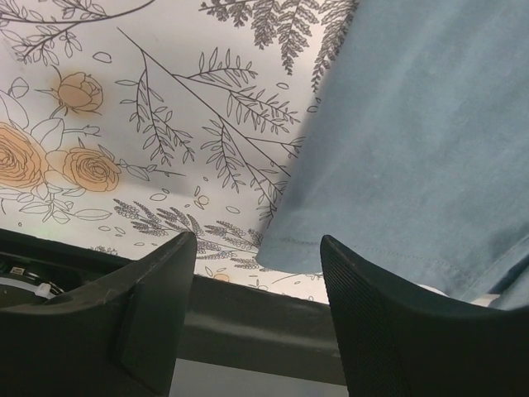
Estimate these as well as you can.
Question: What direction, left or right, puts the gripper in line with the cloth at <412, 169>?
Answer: Right, I think.

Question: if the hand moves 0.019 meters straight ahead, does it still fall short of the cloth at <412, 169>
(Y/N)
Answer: Y.

